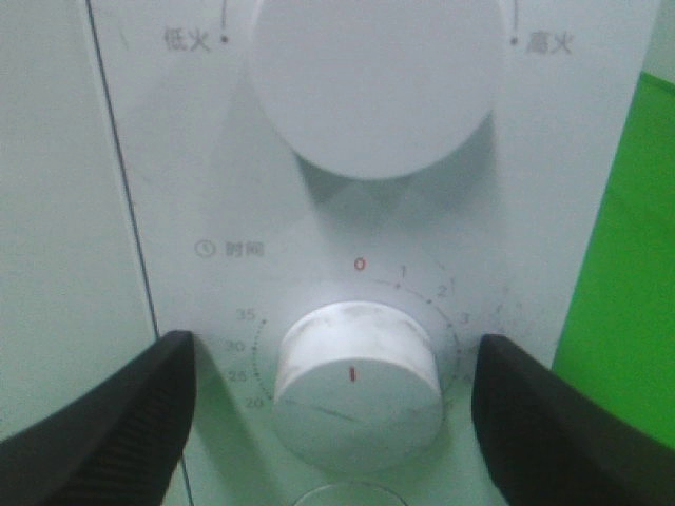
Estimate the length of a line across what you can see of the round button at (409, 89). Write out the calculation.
True size ≈ 3.5 cm
Opposite edges: (254, 89), (496, 89)
Size in the image = 496 − 254 = 242 px
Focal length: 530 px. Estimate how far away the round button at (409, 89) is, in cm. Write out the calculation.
Distance from the camera = focal length × true size ÷ size in the image = 530 × 3.5 ÷ 242 = 7.7 cm
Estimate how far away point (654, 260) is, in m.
0.363
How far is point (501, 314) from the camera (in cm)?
11.8
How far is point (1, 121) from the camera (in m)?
0.097
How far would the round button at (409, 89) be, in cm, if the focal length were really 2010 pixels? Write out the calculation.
Distance from the camera = focal length × true size ÷ size in the image = 2010 × 3.5 ÷ 242 = 29.1 cm
